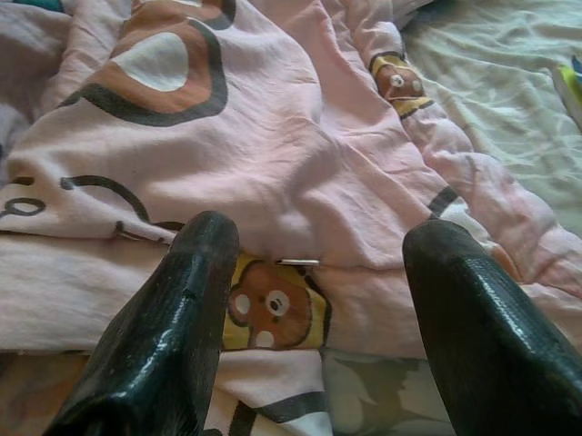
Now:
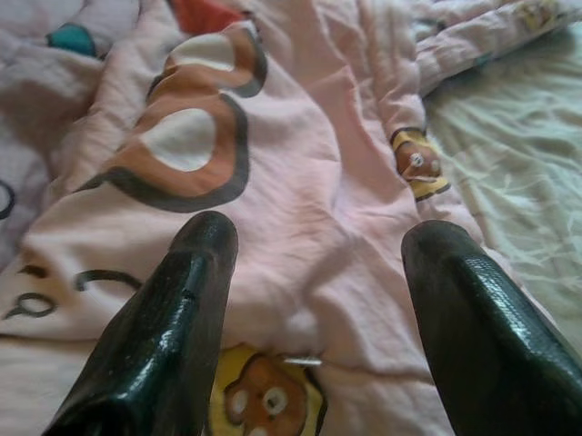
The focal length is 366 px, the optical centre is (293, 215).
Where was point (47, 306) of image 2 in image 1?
[36, 208]
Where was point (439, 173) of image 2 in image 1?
[422, 94]
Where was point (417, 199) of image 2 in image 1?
[402, 117]
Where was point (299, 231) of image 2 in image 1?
[282, 142]
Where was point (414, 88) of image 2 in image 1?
[387, 15]
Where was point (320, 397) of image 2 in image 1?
[323, 301]
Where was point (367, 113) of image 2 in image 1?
[343, 44]
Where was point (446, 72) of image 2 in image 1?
[420, 1]
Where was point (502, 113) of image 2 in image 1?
[481, 35]
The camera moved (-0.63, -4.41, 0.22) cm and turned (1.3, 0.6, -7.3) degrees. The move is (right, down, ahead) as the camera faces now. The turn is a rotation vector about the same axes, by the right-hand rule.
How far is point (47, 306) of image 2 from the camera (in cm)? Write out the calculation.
Same point in image 1: (36, 208)
Lens distortion: small
With the camera's turn undone = (36, 208) rotated by (-1.3, -0.6, 7.3) degrees = (33, 183)
Parallax in y = 183 − 306 = -123 px
Pixels from centre = 183 − 215 = -32 px
Depth = (focal length × move down − pixels from centre × move ahead) / parallax = (366 × (-4.41) − (-32) × 0.22) / (-123) = (-1614.06 − (-7.04)) / (-123) = -1607.02 / (-123) = 13.1 cm
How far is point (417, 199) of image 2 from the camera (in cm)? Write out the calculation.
Same point in image 1: (402, 117)
Lens distortion: small
With the camera's turn undone = (402, 117) rotated by (-1.3, -0.6, 7.3) degrees = (408, 140)
Parallax in y = 140 − 199 = -59 px
Pixels from centre = 140 − 215 = -75 px
Depth = (focal length × move down − pixels from centre × move ahead) / parallax = (366 × (-4.41) − (-75) × 0.22) / (-59) = (-1614.06 − (-16.5)) / (-59) = -1597.56 / (-59) = 27.1 cm
